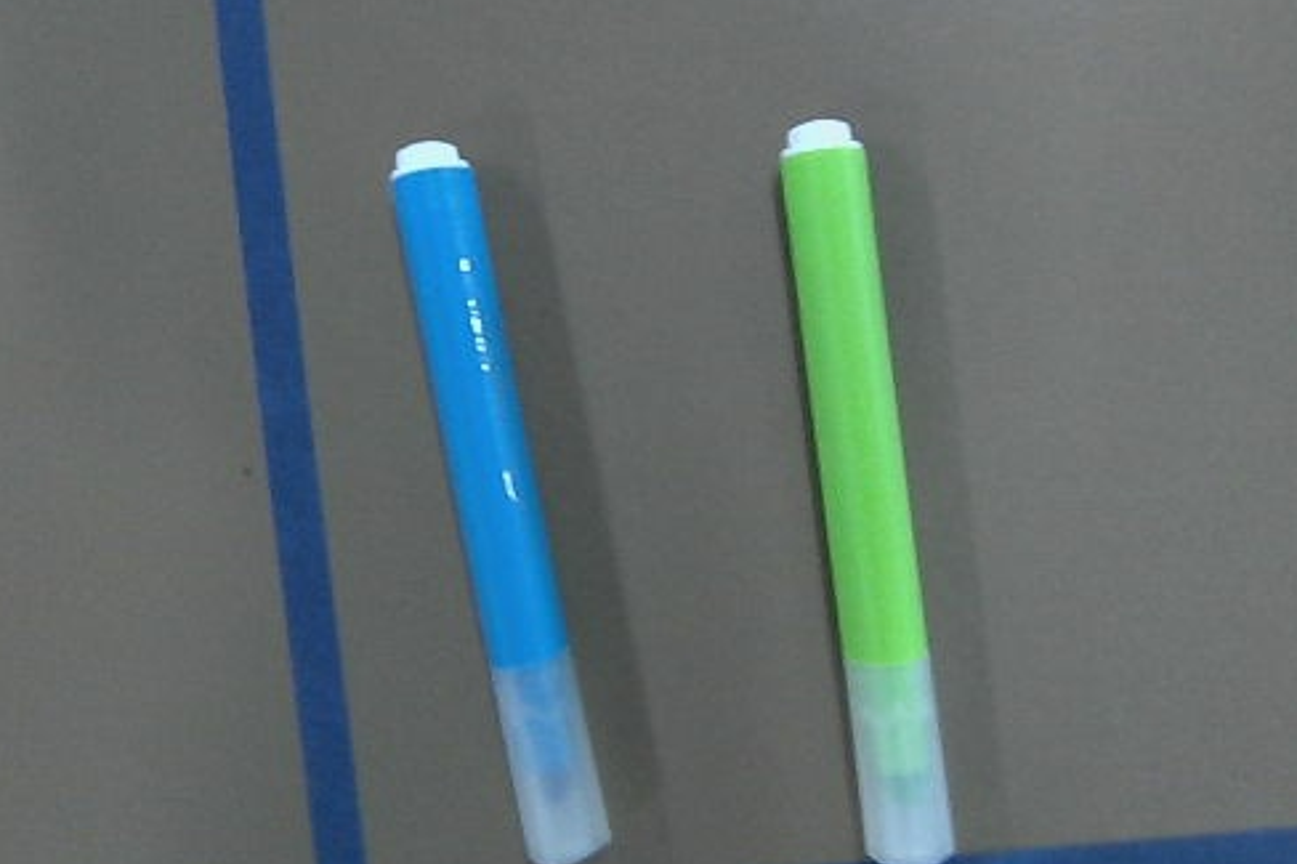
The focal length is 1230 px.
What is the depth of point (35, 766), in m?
0.240
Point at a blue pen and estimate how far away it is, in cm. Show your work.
Location: (447, 261)
Edge pixels: (423, 141), (572, 862)
Span in the image = √((572 − 423)² + (862 − 141)²) = 736 px
True span ≈ 13.4 cm
Distance = focal length × true span ÷ span in the image = 1230 × 13.4 ÷ 736 = 22.4 cm
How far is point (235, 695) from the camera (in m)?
0.238
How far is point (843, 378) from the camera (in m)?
0.218
